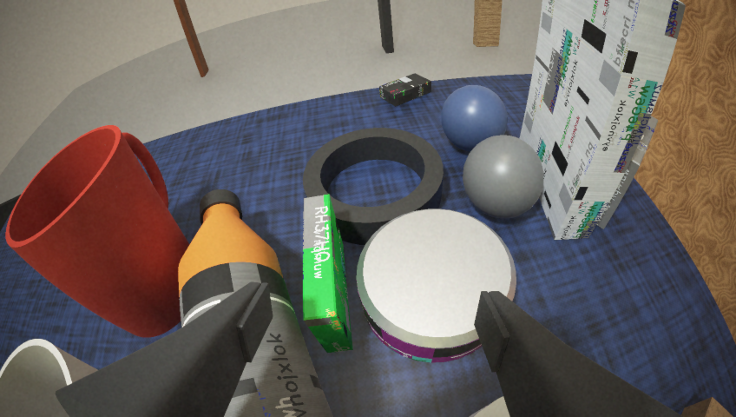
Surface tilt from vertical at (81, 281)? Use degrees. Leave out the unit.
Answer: 2
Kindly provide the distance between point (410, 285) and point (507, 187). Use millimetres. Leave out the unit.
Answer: 84
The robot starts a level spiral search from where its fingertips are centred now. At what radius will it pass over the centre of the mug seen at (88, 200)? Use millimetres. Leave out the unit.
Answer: 178
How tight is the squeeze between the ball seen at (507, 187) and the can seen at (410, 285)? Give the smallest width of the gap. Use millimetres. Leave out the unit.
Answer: 18
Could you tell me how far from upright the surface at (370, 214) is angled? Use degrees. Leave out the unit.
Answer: 90
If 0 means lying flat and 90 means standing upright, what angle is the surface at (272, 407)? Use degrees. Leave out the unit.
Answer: 27
